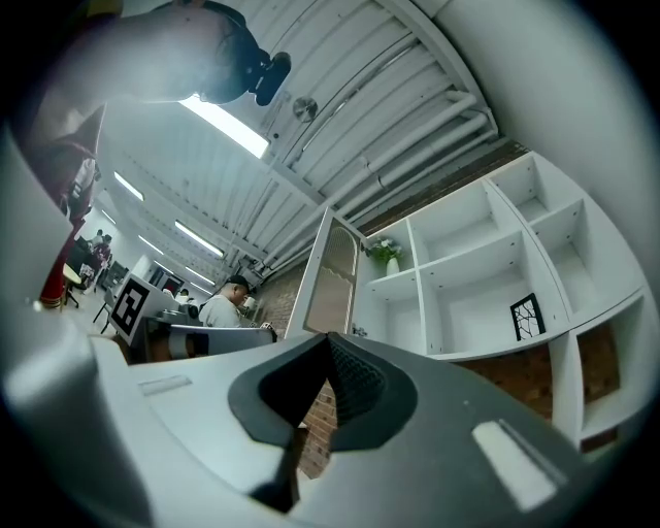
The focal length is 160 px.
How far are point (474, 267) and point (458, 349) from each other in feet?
1.072

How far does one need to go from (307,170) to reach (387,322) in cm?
168.9

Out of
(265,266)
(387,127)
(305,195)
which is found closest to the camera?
(387,127)

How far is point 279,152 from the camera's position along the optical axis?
1.303 metres

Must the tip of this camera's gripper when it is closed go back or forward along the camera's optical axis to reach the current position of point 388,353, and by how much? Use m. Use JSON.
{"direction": "back", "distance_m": 0.031}

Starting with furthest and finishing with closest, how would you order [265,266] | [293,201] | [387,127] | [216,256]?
[216,256]
[265,266]
[293,201]
[387,127]

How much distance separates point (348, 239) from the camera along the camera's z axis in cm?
80.0

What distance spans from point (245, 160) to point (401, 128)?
1740mm

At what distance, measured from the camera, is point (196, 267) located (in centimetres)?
444.2

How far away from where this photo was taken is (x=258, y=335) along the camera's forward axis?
13.3 cm

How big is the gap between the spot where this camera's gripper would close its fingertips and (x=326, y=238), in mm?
609

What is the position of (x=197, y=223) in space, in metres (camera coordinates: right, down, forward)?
(-2.551, -0.721, 2.420)

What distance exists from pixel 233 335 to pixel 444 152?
1.522m

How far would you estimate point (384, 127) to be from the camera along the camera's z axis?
111.9 centimetres

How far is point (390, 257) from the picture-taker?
84.4 centimetres

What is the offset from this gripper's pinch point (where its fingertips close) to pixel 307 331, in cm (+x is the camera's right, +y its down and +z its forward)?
(-6.6, 17.8, 37.3)

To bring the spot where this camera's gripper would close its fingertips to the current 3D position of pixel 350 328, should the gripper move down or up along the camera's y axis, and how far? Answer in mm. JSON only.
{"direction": "down", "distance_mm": 220}

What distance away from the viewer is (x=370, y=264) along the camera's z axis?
0.859m

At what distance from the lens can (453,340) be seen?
1.631 ft

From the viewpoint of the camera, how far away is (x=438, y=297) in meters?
0.642

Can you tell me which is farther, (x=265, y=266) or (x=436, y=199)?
(x=265, y=266)

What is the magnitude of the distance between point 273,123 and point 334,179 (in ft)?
2.899

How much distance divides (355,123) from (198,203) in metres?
2.865

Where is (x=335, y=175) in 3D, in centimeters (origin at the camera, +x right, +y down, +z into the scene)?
(5.9, -94.9, 161.2)

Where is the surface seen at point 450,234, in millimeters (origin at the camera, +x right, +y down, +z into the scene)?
(668, -146, 739)

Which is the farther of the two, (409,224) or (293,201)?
(293,201)

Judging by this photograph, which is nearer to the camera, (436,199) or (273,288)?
(436,199)
